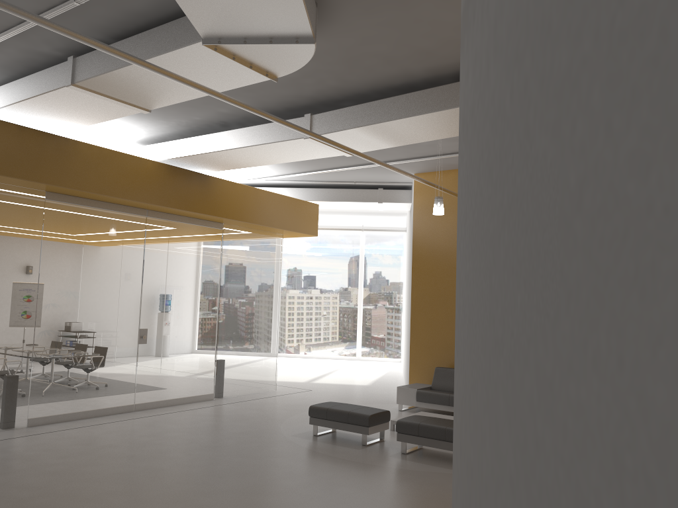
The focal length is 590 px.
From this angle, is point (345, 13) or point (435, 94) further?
point (435, 94)

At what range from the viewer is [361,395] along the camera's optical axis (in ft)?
39.1

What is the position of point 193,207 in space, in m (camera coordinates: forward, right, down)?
(9.87, -2.45, -0.78)

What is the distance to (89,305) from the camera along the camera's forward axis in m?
8.85

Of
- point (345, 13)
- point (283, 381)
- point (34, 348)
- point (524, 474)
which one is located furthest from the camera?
point (283, 381)

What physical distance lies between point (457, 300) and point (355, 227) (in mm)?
13858

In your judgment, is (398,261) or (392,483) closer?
(392,483)

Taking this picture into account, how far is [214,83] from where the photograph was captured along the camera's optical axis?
618cm

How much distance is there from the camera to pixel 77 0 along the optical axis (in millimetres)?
5278

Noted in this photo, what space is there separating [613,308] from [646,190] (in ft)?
0.75

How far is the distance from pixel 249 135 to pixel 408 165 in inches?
147

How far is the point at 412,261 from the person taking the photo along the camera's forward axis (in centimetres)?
1161

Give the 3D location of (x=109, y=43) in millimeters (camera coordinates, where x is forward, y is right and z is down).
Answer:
(6221, -2431, -2234)

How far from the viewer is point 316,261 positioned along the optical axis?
19952mm

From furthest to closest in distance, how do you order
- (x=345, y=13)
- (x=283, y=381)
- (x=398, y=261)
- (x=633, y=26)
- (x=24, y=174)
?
(x=398, y=261)
(x=283, y=381)
(x=24, y=174)
(x=345, y=13)
(x=633, y=26)

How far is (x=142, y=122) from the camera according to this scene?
900cm

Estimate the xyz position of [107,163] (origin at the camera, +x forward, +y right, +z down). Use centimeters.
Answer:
(857, -338, -133)

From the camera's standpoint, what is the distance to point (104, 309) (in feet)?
29.7

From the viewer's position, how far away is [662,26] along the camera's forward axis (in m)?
0.87

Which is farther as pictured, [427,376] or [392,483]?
[427,376]

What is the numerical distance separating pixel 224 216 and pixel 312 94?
12.0 ft

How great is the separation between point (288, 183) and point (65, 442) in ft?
24.4

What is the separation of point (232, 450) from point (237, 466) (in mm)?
705
